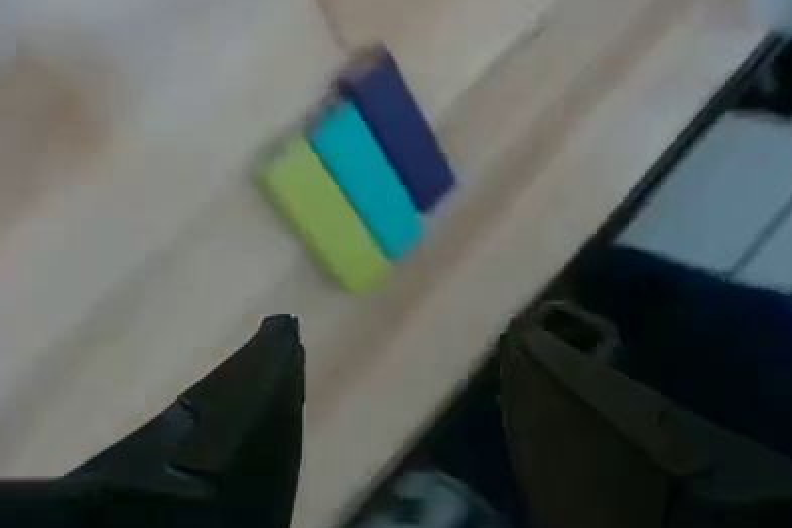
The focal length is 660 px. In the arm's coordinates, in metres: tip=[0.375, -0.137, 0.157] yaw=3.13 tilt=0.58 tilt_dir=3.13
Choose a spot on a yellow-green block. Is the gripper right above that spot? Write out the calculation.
Yellow-green block: at (305, 194)
Going straight down, the gripper lands at: (128, 156)
Gap right in the image ≈ 0.065 m
Gap up in the image ≈ -0.021 m
Image right, in the arm's axes = (cos(yaw), sin(yaw)) = (cos(3.13), sin(3.13)) = (-1.000, 0.012)
Image up, in the arm's axes = (-sin(yaw), cos(yaw)) = (-0.012, -1.000)
Move = gap right × image right + gap up × image up = 0.065 × (-1.000, 0.012) + (-0.021) × (-0.012, -1.000) = (-0.065, 0.022) m
Target = tip + move = (0.375, -0.137) + (-0.065, 0.022) = (0.310, -0.115) m
Length of the move = √((-0.065)² + 0.022²) = 0.069 m
Lined up (within 0.02 m)? 0.069 ≥ 0.02, so no
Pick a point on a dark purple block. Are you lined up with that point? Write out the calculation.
Dark purple block: at (371, 83)
Going straight down, the gripper lands at: (128, 156)
Gap right in the image ≈ 0.096 m
Gap up in the image ≈ 0.021 m
Image right, in the arm's axes = (cos(yaw), sin(yaw)) = (cos(3.13), sin(3.13)) = (-1.000, 0.012)
Image up, in the arm's axes = (-sin(yaw), cos(yaw)) = (-0.012, -1.000)
Move = gap right × image right + gap up × image up = 0.096 × (-1.000, 0.012) + 0.021 × (-0.012, -1.000) = (-0.096, -0.020) m
Target = tip + move = (0.375, -0.137) + (-0.096, -0.020) = (0.279, -0.157) m
Length of the move = √((-0.096)² + (-0.020)²) = 0.098 m
Lined up (within 0.02 m)? 0.098 ≥ 0.02, so no
